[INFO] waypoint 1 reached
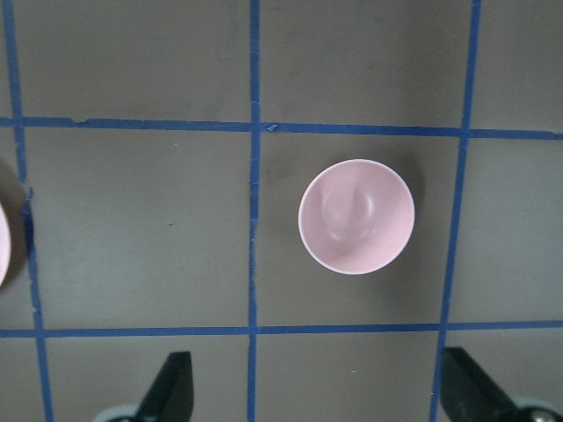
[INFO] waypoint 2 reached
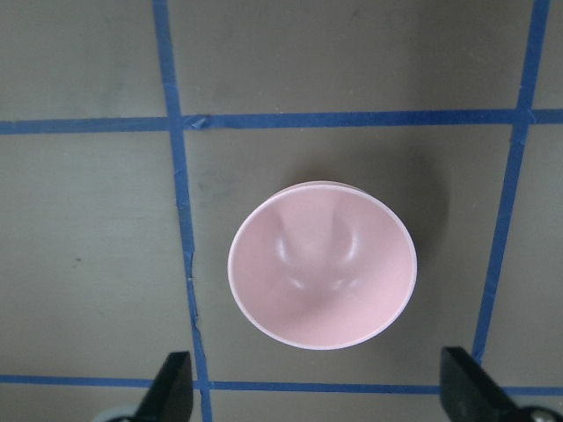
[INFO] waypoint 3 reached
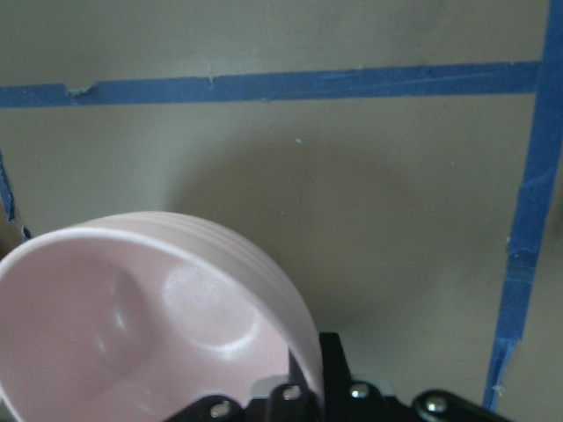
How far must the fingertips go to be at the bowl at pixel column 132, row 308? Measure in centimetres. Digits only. 8.4
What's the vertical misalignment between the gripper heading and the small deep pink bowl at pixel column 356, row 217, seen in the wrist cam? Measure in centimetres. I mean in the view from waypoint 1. up: 2.0
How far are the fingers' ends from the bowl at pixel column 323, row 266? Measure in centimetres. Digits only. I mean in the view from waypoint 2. 14.5
